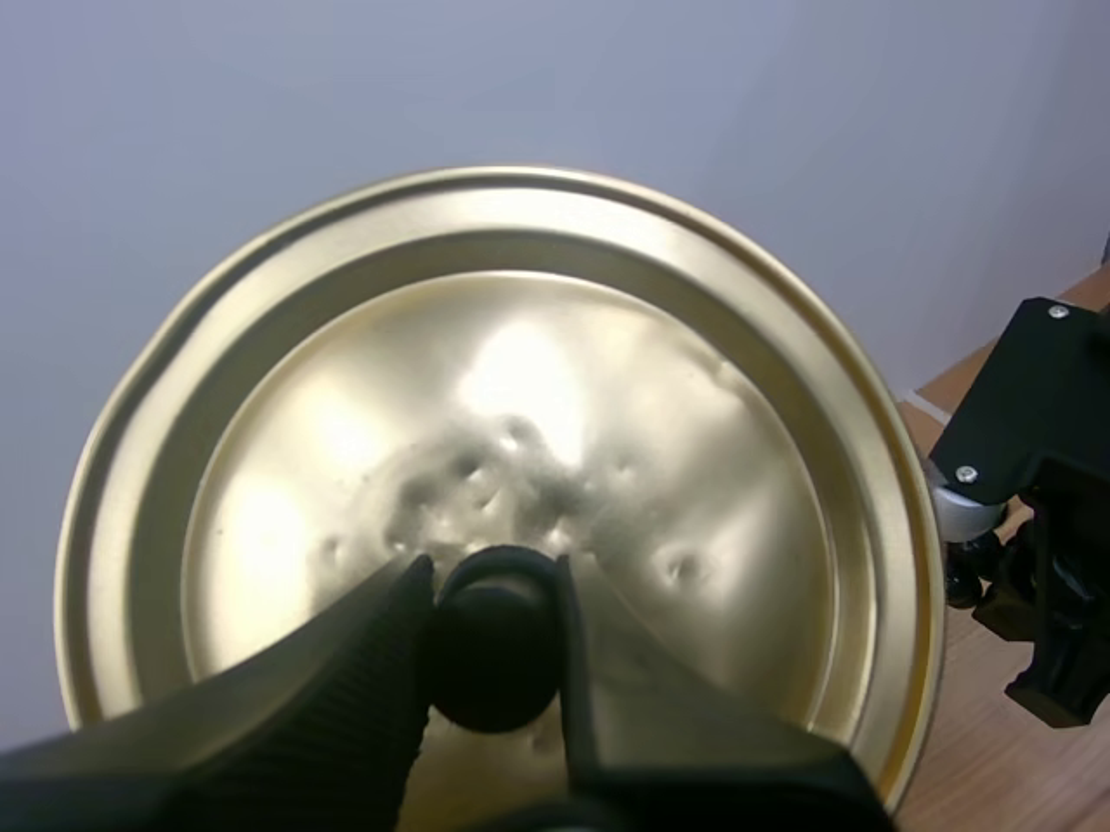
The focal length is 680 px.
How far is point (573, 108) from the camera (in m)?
0.342
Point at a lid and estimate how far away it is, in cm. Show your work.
Location: (453, 363)
Edge pixels: (98, 425), (929, 508)
Span in pixels = sqrt((929 - 98)^2 + (508 - 425)^2) = 835 px
True span ≈ 17.2 cm
Depth = focal length * true span / span in pixels = 680 * 17.2 / 835 = 14.0 cm
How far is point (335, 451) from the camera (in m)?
0.149
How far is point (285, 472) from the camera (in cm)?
14.9
